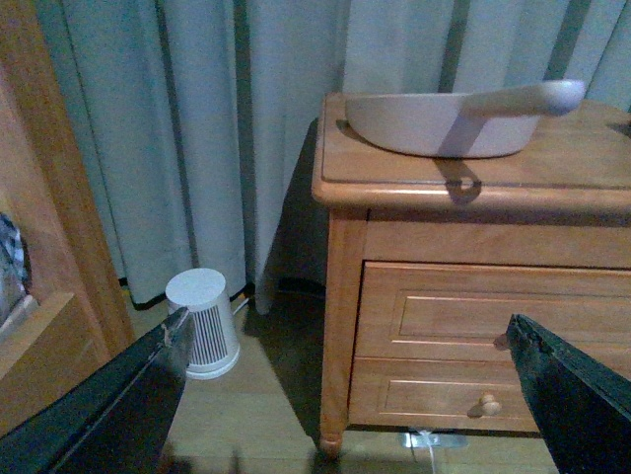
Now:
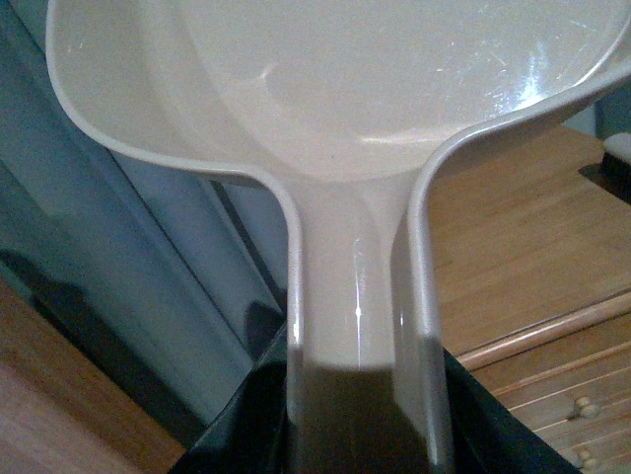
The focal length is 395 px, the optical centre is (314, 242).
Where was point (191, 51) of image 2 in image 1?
out of view
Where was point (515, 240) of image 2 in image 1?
hidden
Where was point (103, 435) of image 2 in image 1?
[42, 159]
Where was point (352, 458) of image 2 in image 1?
moved
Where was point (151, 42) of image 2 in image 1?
out of view
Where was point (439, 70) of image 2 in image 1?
out of view
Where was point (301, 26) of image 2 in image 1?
out of view
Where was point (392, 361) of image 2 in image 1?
moved
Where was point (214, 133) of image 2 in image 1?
out of view
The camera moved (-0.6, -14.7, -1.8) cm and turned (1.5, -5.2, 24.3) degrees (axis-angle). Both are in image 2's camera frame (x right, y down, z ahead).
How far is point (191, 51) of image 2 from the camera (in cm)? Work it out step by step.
Match in image 1: out of view, so can't triangulate
Depth by eye ≈ 18.5 cm
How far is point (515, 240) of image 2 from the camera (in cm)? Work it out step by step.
Match in image 1: hidden, so can't triangulate
Depth by eye ≈ 53.1 cm
